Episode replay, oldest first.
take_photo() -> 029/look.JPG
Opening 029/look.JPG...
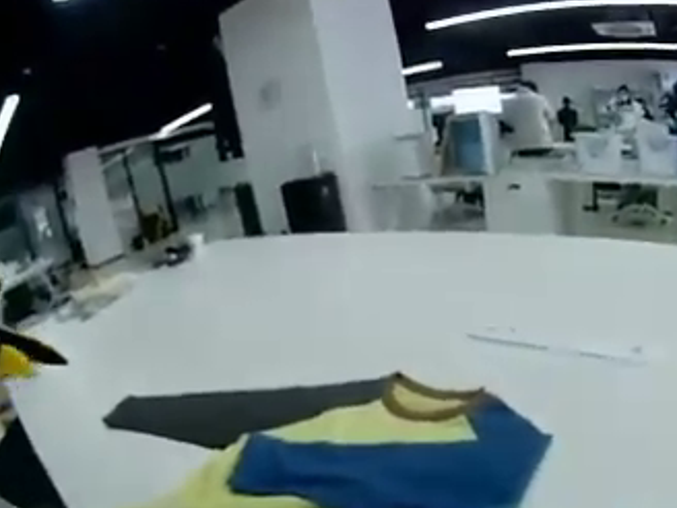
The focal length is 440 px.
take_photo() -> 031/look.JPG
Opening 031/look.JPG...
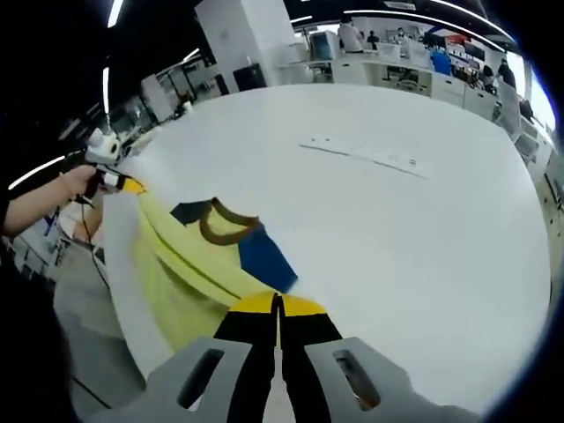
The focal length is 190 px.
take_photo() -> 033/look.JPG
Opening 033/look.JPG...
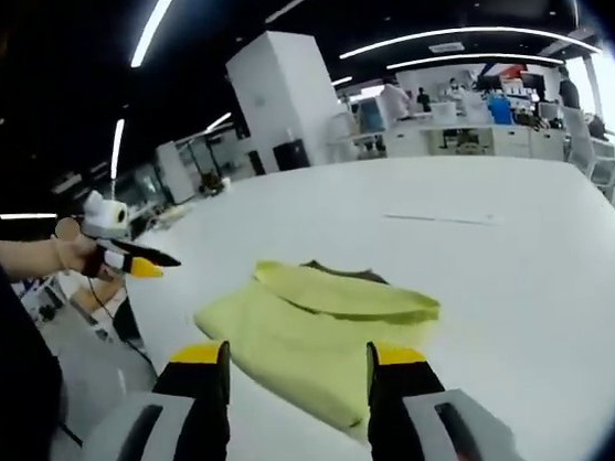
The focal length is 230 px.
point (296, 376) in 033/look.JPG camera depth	23.5 cm
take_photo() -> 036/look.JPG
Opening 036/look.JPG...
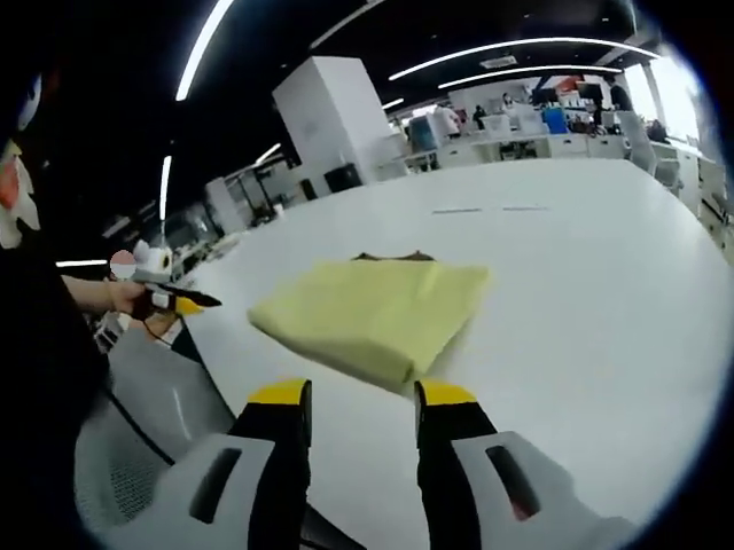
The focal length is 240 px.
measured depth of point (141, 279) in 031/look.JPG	27.6 cm
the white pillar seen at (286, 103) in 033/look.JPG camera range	271.2 cm
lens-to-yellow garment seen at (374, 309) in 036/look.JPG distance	30.1 cm
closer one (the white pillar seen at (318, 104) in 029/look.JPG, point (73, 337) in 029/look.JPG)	point (73, 337) in 029/look.JPG
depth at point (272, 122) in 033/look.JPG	301.5 cm
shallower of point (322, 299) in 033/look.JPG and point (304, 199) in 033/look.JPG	point (322, 299) in 033/look.JPG
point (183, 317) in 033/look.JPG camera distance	40.9 cm
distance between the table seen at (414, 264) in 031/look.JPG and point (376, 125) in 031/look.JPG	37.4 cm
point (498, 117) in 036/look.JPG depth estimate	164.1 cm
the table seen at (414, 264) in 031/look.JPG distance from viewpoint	18.1 cm
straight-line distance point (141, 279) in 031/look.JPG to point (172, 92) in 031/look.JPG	642.8 cm
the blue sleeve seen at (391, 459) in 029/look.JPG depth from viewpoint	40.9 cm
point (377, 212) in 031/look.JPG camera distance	24.7 cm
